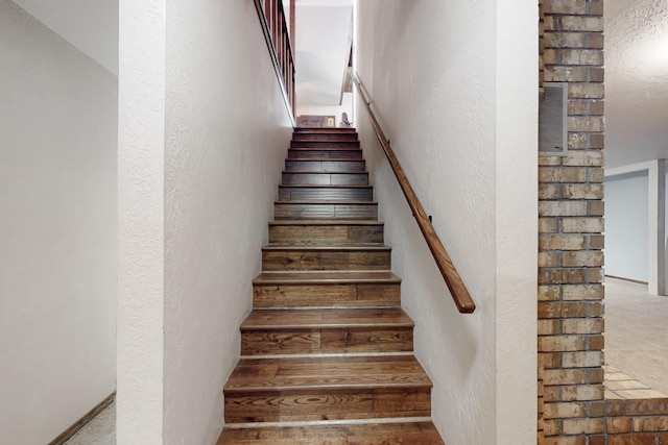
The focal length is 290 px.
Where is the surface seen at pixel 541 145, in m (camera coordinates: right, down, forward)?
(0.76, -0.28, 1.08)

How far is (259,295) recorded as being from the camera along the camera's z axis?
6.10 feet

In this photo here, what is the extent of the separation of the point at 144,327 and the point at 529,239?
3.87 feet

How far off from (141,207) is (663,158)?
770 cm

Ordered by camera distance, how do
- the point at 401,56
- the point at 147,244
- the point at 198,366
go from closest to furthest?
1. the point at 147,244
2. the point at 198,366
3. the point at 401,56

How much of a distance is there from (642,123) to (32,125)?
5.69 meters

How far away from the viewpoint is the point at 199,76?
1.09m

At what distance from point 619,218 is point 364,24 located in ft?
22.5

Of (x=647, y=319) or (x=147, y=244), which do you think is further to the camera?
(x=647, y=319)

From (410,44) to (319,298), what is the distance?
162 cm

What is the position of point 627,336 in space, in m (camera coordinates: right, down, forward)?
(2.78, 1.07, 2.78)

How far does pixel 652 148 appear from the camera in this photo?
4578mm

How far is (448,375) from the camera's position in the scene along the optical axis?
4.05 feet

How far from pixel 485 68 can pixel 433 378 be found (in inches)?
51.3

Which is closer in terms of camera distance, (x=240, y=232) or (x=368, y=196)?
(x=240, y=232)

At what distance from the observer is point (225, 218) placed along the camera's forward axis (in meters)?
1.38

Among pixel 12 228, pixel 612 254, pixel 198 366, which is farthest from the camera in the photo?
pixel 612 254

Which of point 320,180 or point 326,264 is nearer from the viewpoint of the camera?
point 326,264

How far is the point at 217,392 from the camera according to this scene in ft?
4.17

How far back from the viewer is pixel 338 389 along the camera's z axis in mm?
1370

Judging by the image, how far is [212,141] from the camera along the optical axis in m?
1.21

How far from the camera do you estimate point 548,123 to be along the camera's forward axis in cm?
108

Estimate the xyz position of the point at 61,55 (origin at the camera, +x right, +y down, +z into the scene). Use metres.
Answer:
(-1.62, -0.99, 1.75)
